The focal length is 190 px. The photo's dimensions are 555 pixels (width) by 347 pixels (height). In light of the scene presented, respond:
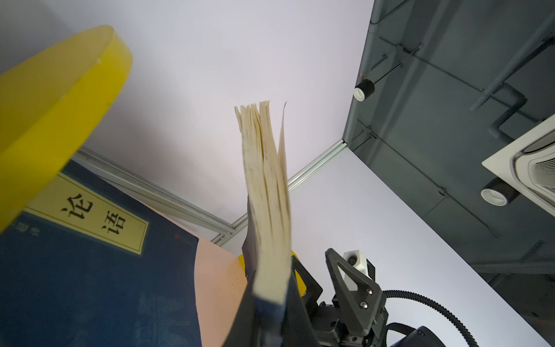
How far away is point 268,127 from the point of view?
0.334ft

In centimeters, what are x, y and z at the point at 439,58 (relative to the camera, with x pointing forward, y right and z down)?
(201.8, 173.3, -108.7)

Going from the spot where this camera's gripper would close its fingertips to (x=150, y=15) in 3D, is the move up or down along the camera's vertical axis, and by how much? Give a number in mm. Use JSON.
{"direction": "up", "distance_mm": 209}

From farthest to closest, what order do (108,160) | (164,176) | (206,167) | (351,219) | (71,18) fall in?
(351,219), (206,167), (164,176), (108,160), (71,18)

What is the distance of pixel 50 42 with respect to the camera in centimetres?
18.6

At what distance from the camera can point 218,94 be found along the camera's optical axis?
1.075ft

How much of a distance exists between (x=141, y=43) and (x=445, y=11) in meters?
2.599

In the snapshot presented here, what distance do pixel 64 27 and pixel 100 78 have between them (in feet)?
0.623

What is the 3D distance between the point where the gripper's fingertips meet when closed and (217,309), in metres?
0.262

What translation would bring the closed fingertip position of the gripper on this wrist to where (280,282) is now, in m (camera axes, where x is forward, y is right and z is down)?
(-0.018, 0.004, -0.010)

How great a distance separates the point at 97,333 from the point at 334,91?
565 millimetres

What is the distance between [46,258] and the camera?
0.372ft

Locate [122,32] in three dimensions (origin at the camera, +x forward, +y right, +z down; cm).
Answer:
(20.8, -16.1, -13.8)

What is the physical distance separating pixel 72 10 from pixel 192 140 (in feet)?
0.677

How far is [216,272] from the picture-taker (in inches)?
14.41

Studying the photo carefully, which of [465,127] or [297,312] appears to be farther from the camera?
[465,127]

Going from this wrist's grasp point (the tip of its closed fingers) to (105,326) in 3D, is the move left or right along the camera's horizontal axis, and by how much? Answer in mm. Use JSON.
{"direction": "left", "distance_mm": 106}

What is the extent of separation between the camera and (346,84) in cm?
52.4

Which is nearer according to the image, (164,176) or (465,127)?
(164,176)

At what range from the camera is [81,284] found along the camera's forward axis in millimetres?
123

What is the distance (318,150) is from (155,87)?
1.850 ft

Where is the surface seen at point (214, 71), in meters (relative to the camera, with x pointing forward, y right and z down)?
(0.297, -0.088, -0.142)

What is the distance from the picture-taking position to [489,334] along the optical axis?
1.677 ft

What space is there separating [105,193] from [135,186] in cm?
19.8

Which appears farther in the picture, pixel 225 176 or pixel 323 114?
pixel 323 114

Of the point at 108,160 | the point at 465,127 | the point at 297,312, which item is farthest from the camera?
the point at 465,127

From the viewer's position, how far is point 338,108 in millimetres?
591
